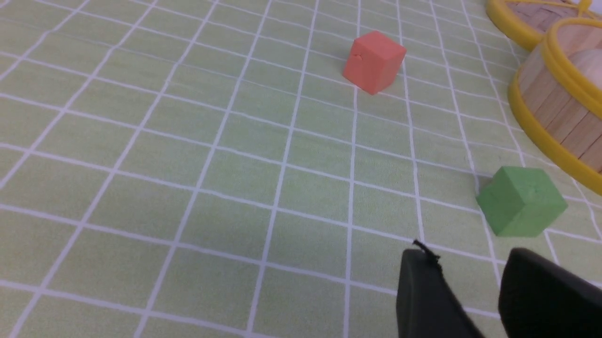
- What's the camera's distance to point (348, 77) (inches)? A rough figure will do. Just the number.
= 15
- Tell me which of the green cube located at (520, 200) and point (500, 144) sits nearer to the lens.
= green cube located at (520, 200)
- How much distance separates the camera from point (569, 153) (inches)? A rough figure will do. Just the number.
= 14
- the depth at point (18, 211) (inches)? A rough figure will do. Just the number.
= 8
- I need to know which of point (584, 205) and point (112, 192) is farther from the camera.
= point (584, 205)
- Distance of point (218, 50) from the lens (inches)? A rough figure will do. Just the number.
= 14
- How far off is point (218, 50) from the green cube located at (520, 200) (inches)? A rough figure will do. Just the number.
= 10
